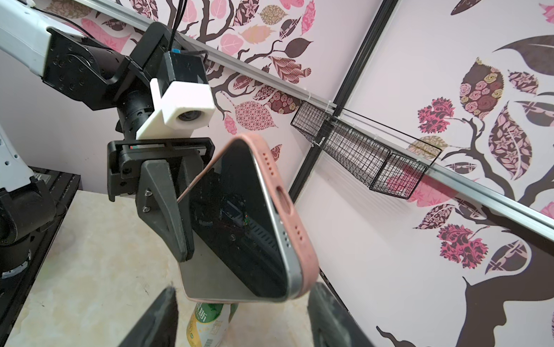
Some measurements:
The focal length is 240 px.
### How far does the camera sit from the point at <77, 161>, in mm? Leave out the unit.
603

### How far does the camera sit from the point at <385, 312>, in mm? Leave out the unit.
676

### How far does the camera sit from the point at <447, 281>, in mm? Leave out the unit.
595

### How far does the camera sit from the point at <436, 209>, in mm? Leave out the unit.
633

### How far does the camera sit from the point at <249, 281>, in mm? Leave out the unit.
122

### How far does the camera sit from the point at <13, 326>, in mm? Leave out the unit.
302

